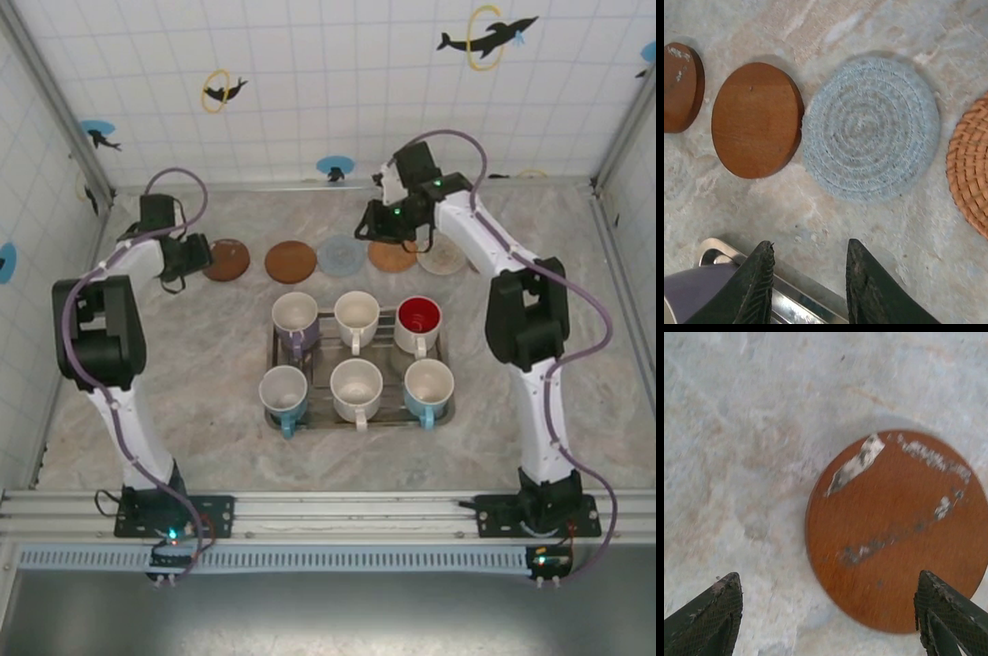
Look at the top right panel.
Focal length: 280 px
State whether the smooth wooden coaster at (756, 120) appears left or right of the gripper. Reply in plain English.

Left, I think.

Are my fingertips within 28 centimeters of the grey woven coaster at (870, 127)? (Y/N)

Y

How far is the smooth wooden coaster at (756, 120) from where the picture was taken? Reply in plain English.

Roughly 25.8 centimeters from the viewpoint.

